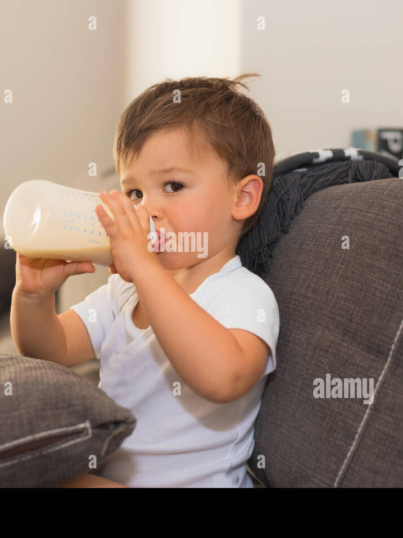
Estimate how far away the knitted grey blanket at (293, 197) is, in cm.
100.4
